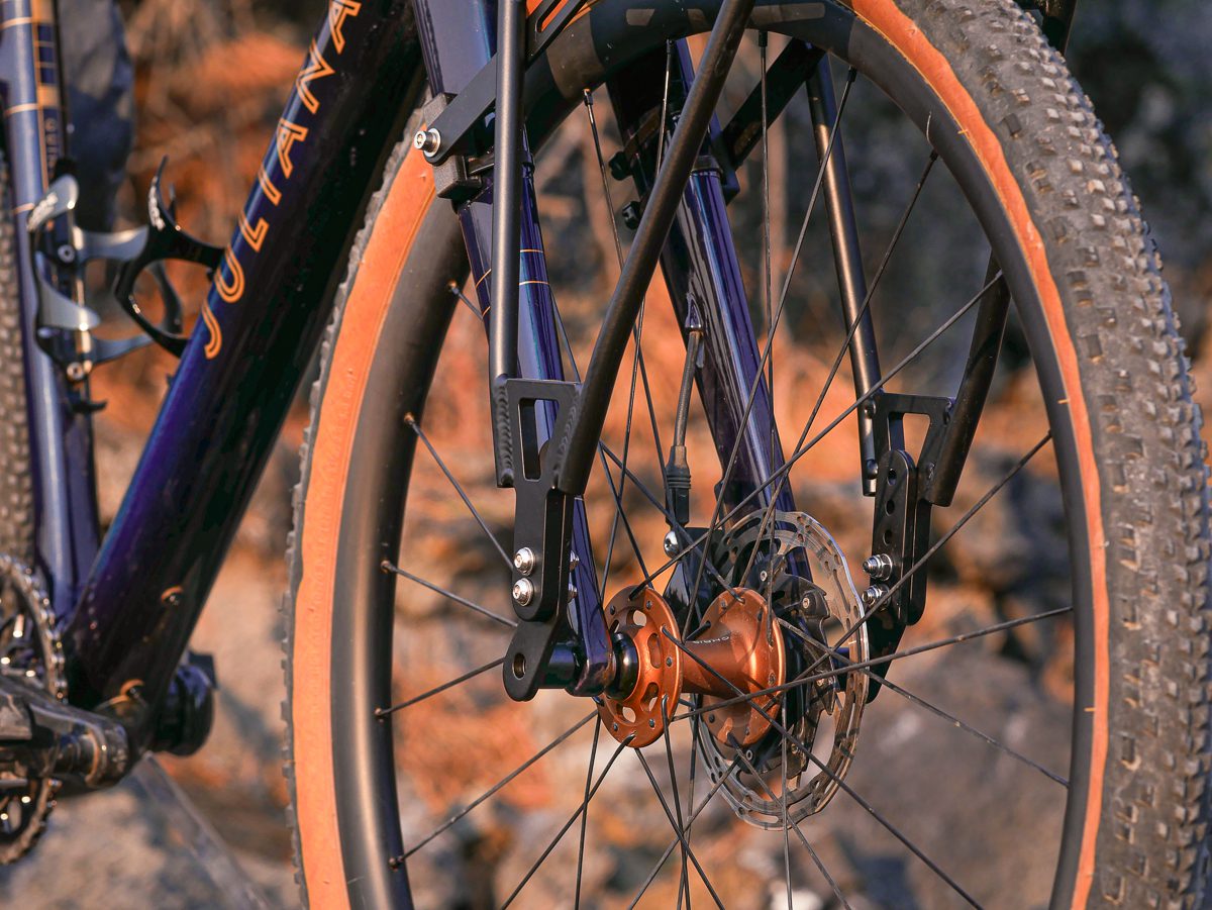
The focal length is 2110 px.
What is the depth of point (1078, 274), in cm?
88.6
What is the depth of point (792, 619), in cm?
106.7
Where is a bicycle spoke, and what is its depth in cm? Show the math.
Position in the image: (775, 322)
Edges: (695, 588), (850, 68)
Size in the image = sqrt((850 - 695)^2 + (588 - 68)^2) = 543 px
Physical size ≈ 27.8 cm
Depth = focal length * physical size / size in the image = 2110 * 27.8 / 543 = 108.0 cm
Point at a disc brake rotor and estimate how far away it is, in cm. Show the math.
Position in the image: (806, 656)
Edges: (792, 819), (801, 514)
Size in the image = sqrt((801 - 792)^2 + (819 - 514)^2) = 305 px
Physical size ≈ 15.4 cm
Depth = focal length * physical size / size in the image = 2110 * 15.4 / 305 = 106.5 cm
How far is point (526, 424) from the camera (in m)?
1.067
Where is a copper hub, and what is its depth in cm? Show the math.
Position in the image: (697, 666)
Edges: (602, 697), (784, 659)
Size in the image = sqrt((784 - 602)^2 + (697 - 659)^2) = 186 px
Physical size ≈ 9.4 cm
Depth = focal length * physical size / size in the image = 2110 * 9.4 / 186 = 106.6 cm
